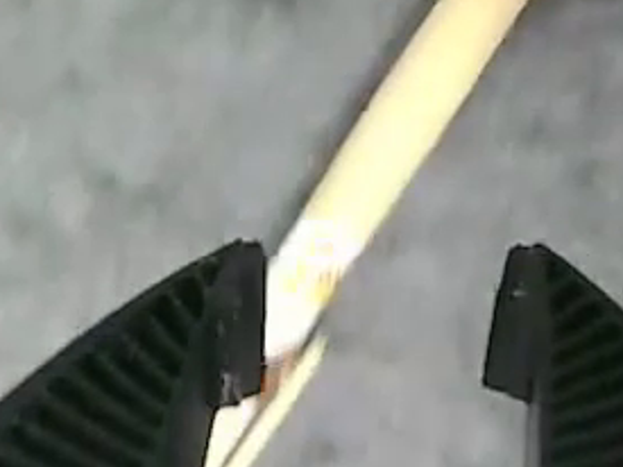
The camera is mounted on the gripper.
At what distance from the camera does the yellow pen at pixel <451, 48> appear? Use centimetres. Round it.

14

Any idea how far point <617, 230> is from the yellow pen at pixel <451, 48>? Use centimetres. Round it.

4

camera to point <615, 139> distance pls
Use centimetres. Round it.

15

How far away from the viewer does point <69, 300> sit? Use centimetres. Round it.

18

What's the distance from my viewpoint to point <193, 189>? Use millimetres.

167

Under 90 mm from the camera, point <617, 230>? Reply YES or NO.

NO

